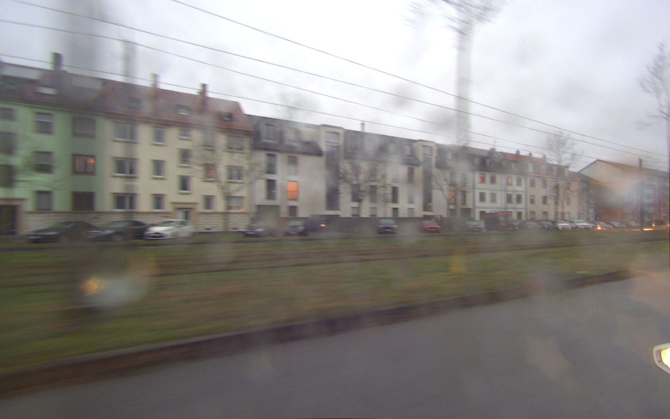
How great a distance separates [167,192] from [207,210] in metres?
4.03

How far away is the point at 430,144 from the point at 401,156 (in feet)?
20.6

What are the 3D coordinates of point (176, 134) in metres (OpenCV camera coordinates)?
(-15.74, -7.25, 33.64)

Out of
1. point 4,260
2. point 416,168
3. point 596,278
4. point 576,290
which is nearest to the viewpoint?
point 576,290

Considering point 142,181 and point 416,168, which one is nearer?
point 142,181

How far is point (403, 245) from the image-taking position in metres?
14.8

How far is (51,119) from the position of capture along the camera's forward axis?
28.8m

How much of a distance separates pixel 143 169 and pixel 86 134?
201 inches

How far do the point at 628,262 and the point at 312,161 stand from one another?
34.6m

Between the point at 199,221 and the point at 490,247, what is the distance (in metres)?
29.0

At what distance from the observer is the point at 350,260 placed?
9.72 metres

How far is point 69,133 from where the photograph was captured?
29.4m

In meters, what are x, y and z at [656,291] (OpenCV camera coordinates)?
(6.27, 1.49, 6.76)

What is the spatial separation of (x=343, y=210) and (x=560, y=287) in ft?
121

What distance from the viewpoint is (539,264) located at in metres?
8.90

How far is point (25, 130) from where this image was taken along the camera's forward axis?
27956 mm

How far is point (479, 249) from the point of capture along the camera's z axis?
1291cm

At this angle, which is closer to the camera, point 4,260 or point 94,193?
point 4,260

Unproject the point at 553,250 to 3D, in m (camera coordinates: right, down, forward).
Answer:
(7.80, 1.33, 12.38)

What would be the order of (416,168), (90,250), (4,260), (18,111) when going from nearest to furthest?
(4,260) < (90,250) < (18,111) < (416,168)

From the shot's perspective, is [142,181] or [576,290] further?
[142,181]

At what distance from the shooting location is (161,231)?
2284 centimetres

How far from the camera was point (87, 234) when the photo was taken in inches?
819
